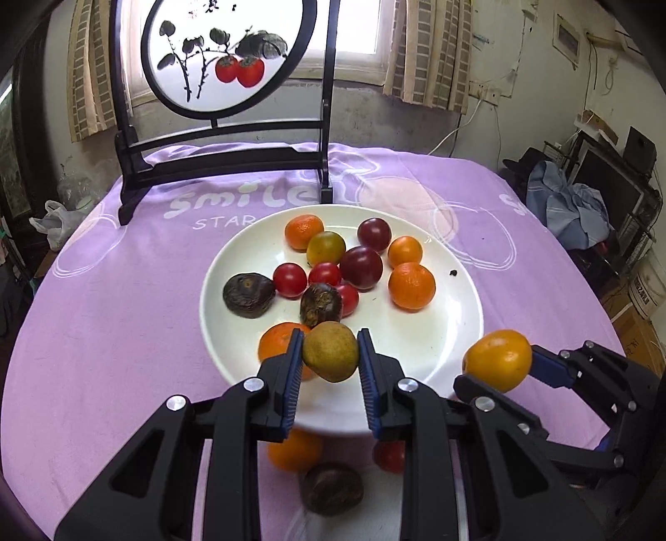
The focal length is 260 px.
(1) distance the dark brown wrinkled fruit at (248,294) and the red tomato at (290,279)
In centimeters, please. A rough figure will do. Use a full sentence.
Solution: The direct distance between the dark brown wrinkled fruit at (248,294) and the red tomato at (290,279) works out to 4cm.
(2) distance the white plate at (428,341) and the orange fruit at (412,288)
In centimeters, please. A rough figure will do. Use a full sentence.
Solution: The direct distance between the white plate at (428,341) and the orange fruit at (412,288) works out to 5cm.
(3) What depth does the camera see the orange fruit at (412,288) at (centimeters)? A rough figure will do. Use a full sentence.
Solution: The camera sees the orange fruit at (412,288) at a depth of 22cm.
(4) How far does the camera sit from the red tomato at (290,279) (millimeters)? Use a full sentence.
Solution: Looking through the camera, the red tomato at (290,279) is about 224mm away.
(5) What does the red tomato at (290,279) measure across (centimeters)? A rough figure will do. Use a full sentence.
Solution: The width across the red tomato at (290,279) works out to 3cm.
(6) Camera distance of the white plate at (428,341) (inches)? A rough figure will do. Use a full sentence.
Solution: The depth of the white plate at (428,341) is 8in.
